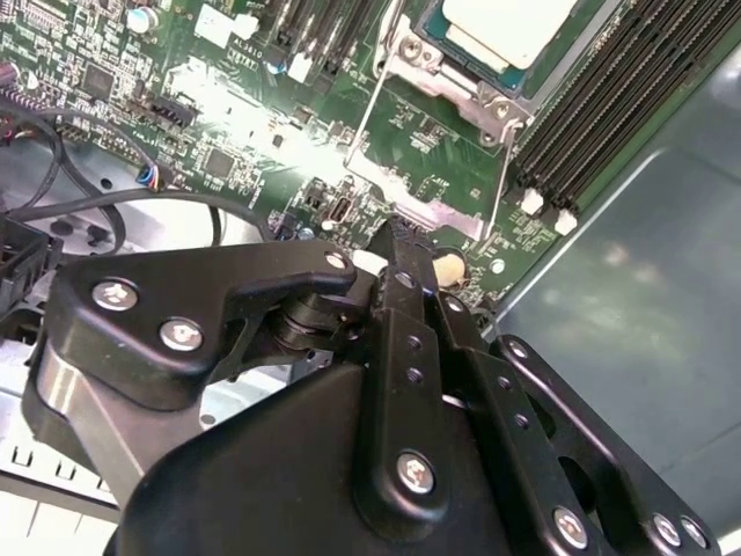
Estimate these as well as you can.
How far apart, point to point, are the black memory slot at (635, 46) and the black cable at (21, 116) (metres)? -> 0.257 m
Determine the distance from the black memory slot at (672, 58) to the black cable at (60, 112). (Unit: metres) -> 0.260 m
